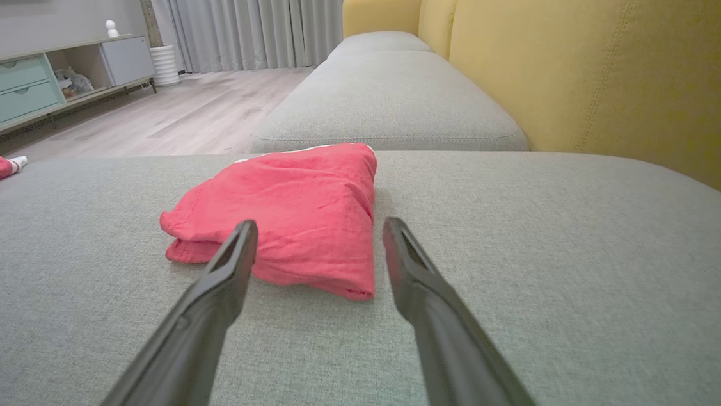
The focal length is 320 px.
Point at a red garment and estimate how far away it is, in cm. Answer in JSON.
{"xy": [302, 191], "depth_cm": 23.8}
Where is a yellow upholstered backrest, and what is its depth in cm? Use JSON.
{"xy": [586, 42], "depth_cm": 46.0}
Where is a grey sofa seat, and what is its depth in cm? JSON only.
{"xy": [572, 239], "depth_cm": 24.3}
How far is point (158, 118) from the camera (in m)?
2.134
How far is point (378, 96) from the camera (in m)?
0.709
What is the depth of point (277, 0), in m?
3.259
